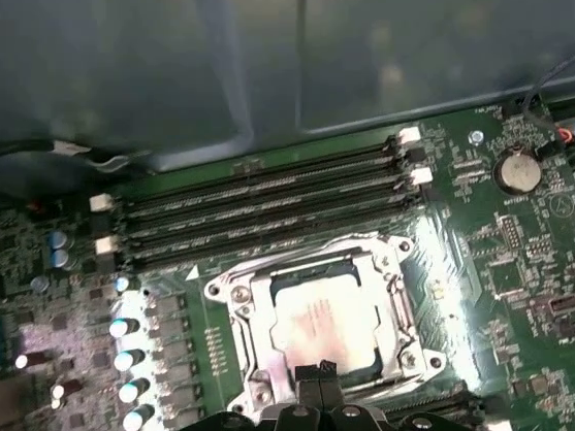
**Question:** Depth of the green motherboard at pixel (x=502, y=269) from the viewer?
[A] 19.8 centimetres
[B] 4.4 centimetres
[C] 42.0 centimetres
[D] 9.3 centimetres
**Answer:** A

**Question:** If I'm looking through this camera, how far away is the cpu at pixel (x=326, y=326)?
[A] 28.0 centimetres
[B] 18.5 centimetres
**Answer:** B

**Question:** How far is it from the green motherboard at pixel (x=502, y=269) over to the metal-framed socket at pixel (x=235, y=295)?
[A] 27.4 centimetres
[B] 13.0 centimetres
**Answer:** B

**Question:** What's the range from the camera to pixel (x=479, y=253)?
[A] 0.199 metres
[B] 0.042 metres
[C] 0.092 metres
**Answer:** A

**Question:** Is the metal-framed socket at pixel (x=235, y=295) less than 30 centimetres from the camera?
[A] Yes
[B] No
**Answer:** A

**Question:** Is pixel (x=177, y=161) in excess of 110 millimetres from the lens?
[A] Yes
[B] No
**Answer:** A

